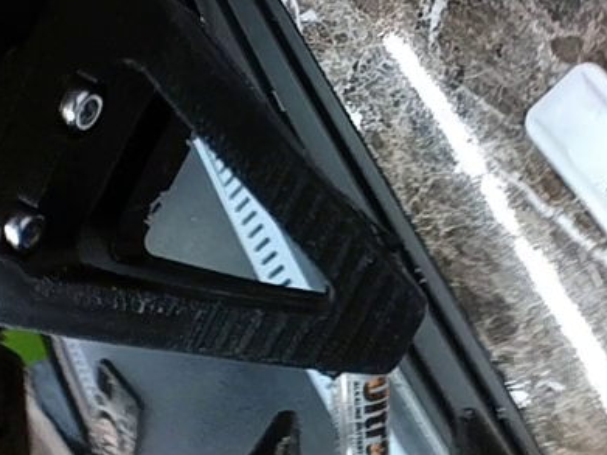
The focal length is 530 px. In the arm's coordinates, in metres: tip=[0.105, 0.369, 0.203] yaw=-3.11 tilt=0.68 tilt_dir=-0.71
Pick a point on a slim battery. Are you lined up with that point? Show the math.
Slim battery: pixel (360, 410)
Going straight down, the gripper lands at: (377, 432)
Gap right in the image ≈ 0.002 m
Gap up in the image ≈ 0.010 m
Image right, in the arm's axes = (cos(yaw), sin(yaw)) = (cos(-3.11), sin(-3.11)) = (-1.000, -0.032)
Image up, in the arm's axes = (-sin(yaw), cos(yaw)) = (0.032, -1.000)
Move = gap right × image right + gap up × image up = 0.002 × (-1.000, -0.032) + 0.010 × (0.032, -1.000) = (-0.002, -0.010) m
Target = tip + move = (0.105, 0.369) + (-0.002, -0.010) = (0.103, 0.359) m
Distance to move = √((-0.002)² + (-0.010)²) = 0.010 m
Lined up (within 0.02 m)? 0.010 < 0.02, so yes
